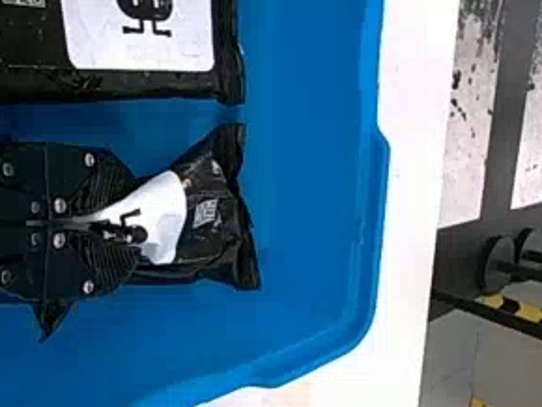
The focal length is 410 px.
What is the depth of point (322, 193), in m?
0.23
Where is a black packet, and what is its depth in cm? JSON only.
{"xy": [30, 51], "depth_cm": 14.8}
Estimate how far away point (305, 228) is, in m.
0.24
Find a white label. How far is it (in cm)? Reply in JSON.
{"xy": [129, 34], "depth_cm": 16.8}
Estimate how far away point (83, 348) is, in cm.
19.6
